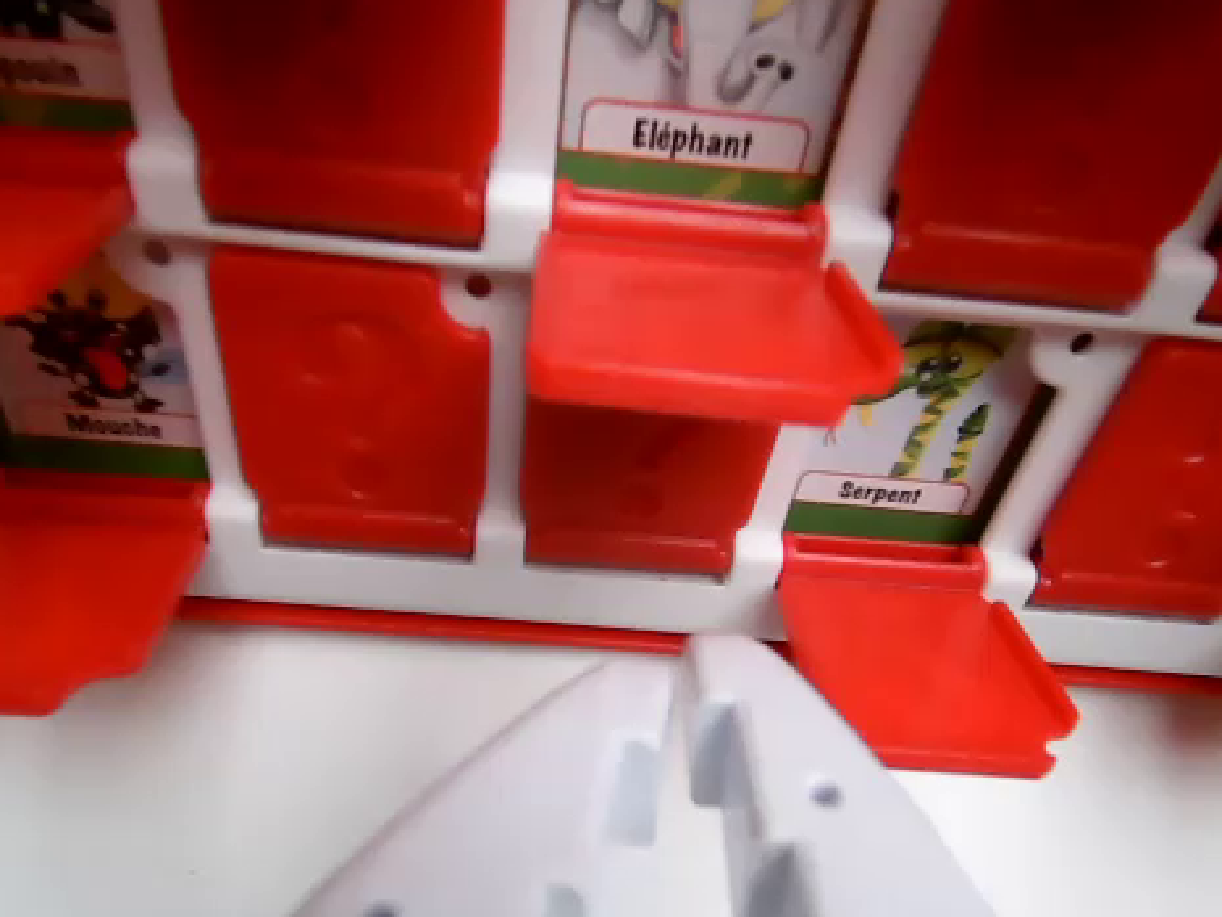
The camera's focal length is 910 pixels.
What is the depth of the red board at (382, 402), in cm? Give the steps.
Physical span ≈ 2.7 cm
Opposite edges: (232, 397), (487, 407)
Apparent span = √((487 − 232)² + (407 − 397)²) = 255 px
Distance from the camera = focal length × physical span ÷ apparent span = 910 × 2.7 ÷ 255 = 9.6 cm
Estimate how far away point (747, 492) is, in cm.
10.4
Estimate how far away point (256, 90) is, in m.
0.077
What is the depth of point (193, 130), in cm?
7.9
